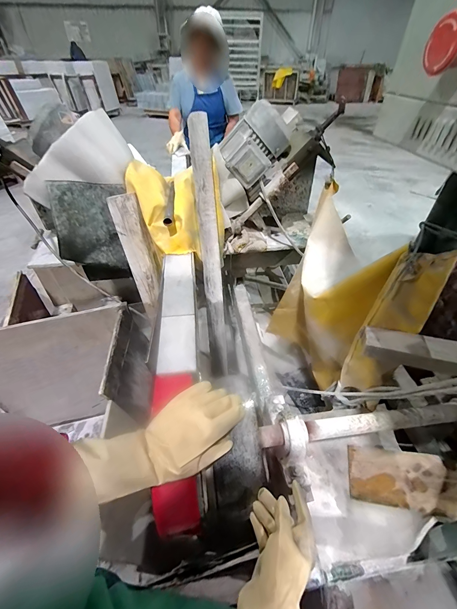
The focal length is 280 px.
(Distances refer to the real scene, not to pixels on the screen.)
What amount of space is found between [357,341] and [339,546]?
0.462 m

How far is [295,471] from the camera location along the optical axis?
55.1 cm

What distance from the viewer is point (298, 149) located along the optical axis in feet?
2.764

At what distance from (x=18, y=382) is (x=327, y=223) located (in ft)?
3.859

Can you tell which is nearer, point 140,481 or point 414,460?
point 140,481

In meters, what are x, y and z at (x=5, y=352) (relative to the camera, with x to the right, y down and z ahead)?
(-0.694, 0.150, 0.865)

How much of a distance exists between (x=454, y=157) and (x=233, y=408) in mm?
431

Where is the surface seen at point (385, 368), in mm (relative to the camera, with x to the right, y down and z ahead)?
(385, 158, 667)

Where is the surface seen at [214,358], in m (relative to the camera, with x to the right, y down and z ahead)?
(-0.047, 0.190, 0.968)

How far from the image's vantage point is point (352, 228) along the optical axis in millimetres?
2529

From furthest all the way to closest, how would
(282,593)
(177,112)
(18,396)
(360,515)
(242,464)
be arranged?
(177,112)
(18,396)
(360,515)
(242,464)
(282,593)

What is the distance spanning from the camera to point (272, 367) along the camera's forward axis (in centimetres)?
139.3

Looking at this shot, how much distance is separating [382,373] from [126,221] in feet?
2.649

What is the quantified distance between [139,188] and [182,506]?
0.837m

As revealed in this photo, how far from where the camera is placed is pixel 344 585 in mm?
640

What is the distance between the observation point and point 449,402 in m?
0.619

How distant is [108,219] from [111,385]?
482mm

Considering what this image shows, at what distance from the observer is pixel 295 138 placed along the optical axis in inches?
34.69

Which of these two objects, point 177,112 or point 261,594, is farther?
point 177,112

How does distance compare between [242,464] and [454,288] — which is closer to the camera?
[242,464]

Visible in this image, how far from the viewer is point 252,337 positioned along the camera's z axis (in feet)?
3.093

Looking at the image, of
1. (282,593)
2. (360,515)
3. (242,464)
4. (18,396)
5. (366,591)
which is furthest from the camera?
(18,396)

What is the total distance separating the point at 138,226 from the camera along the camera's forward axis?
829 mm
